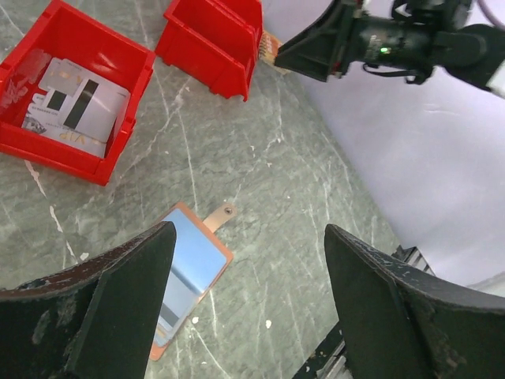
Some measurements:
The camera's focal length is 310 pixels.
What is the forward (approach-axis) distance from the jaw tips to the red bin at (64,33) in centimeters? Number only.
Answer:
29.7
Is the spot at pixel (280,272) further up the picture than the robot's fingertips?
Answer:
no
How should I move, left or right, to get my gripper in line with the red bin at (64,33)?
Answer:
left
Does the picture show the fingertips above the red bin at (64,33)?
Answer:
no
